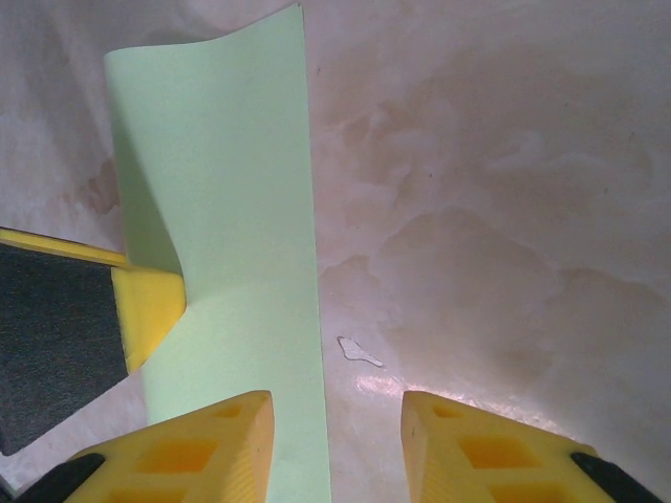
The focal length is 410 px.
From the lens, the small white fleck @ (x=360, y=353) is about 130 millimeters away.
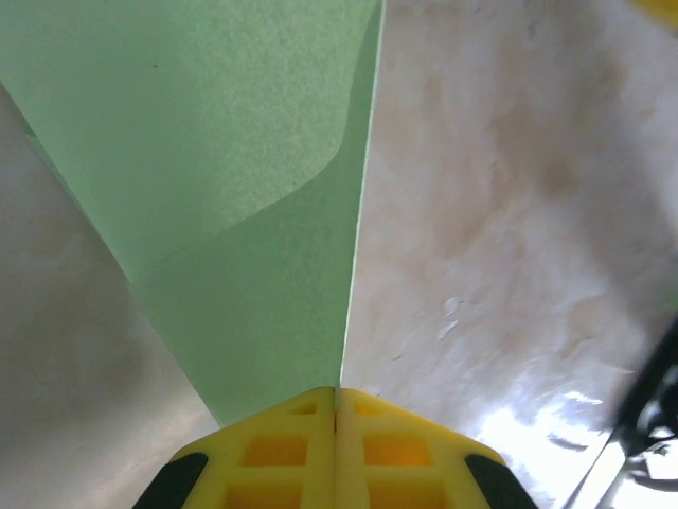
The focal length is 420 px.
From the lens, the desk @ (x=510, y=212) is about 180 millimeters away.
